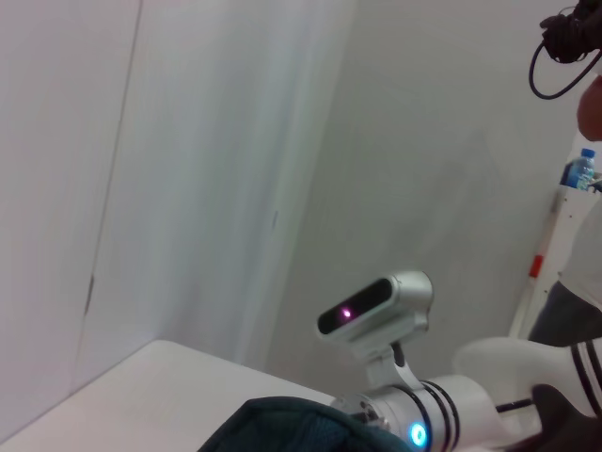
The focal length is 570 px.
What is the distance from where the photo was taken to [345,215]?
168.5 cm

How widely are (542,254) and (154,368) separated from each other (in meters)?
1.28

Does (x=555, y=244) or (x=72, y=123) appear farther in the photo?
(x=555, y=244)

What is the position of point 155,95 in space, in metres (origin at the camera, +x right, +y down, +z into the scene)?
(-0.155, -0.148, 0.640)

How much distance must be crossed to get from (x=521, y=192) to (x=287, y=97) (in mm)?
837

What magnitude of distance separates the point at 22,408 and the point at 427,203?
1299mm

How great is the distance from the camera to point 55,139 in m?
0.50

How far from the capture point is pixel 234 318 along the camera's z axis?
50.10 inches

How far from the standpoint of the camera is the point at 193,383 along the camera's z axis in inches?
30.17

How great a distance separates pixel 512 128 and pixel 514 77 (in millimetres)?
137

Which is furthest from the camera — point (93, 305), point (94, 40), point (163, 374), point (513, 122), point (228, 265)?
point (513, 122)

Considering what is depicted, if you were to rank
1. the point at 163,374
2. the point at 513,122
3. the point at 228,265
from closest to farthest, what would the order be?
1. the point at 163,374
2. the point at 228,265
3. the point at 513,122

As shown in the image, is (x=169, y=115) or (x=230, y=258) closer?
(x=169, y=115)

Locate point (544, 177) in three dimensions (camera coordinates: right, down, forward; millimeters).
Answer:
(706, -145, 1638)

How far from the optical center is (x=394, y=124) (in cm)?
162.9

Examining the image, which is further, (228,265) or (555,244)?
(555,244)

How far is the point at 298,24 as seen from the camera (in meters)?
1.09

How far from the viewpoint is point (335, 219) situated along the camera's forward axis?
66.48 inches

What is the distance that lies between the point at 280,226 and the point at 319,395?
64.7cm

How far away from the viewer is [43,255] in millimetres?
530

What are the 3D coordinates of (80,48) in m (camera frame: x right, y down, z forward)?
(-0.183, -0.154, 0.493)

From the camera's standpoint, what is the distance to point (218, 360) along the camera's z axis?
33.47 inches

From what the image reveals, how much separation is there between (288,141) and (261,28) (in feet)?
1.28
